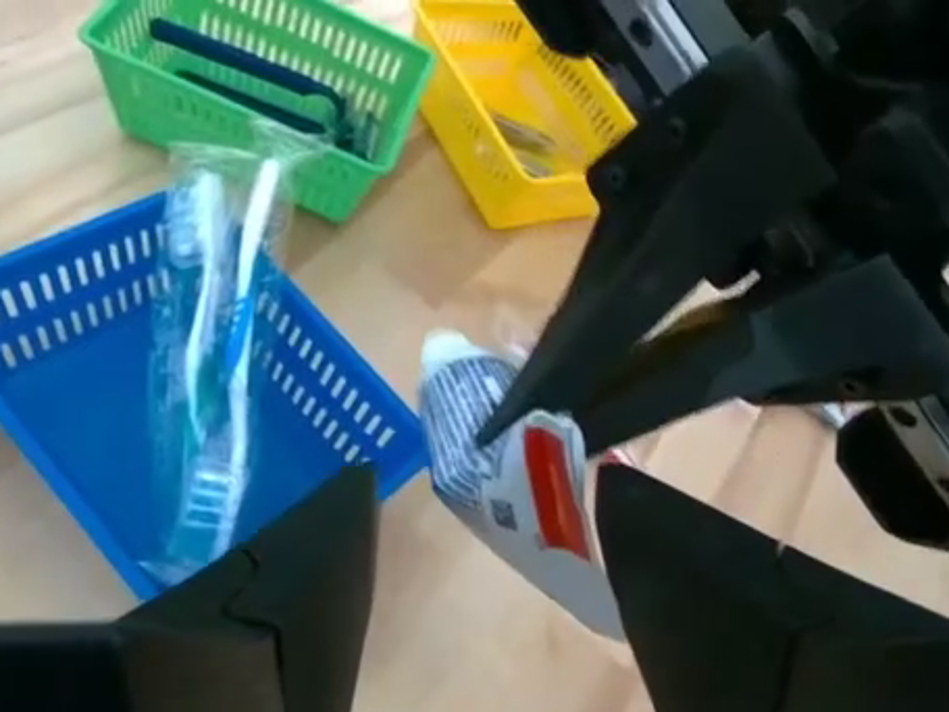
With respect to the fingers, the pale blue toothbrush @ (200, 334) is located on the left.
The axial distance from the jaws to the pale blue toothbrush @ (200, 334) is 14.9cm.
